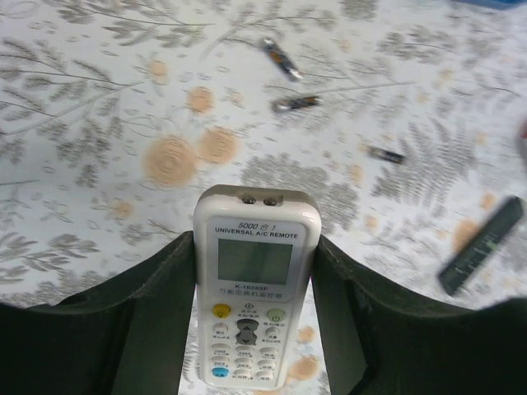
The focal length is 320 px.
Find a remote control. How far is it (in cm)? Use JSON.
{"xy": [257, 234], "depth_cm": 12.3}
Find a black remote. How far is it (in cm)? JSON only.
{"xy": [483, 243], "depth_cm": 39.1}
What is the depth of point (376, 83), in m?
0.313
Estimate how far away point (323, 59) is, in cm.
28.8
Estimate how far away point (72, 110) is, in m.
0.226
